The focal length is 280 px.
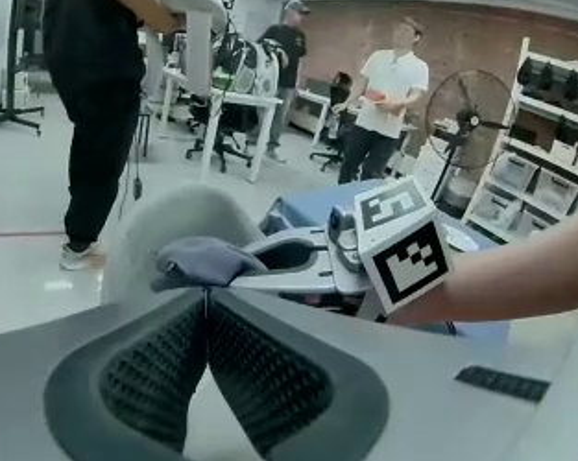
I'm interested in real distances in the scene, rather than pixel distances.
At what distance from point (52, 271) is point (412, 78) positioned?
102.20 inches

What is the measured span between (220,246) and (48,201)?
172.0 cm

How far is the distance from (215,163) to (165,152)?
1.698ft

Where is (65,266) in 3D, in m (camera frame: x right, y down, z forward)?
(-0.978, 0.227, 1.037)

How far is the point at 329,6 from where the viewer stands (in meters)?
4.216

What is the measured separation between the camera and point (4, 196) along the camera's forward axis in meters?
1.139

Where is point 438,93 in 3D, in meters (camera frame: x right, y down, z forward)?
(2.148, -1.714, 3.514)

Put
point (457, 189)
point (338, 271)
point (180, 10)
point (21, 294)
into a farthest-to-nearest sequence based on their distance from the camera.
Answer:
point (457, 189)
point (21, 294)
point (180, 10)
point (338, 271)

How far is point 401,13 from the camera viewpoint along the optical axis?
138.27 inches

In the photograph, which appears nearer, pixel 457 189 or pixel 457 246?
pixel 457 246

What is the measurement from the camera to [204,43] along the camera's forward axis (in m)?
0.679

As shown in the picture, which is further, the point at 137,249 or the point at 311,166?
the point at 311,166

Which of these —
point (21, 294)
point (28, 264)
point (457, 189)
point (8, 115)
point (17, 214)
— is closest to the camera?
point (21, 294)

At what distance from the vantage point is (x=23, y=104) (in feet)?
6.755

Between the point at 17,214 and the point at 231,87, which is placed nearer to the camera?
the point at 17,214

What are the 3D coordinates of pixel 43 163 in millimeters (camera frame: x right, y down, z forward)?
(-1846, -416, 1557)

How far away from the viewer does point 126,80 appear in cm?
65.3

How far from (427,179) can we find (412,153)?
2.061 feet

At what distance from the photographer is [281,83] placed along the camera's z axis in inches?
108.66

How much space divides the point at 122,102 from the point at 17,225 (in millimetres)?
1063

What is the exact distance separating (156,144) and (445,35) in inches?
161.97

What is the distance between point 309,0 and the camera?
4438 millimetres

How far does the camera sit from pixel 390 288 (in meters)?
0.232
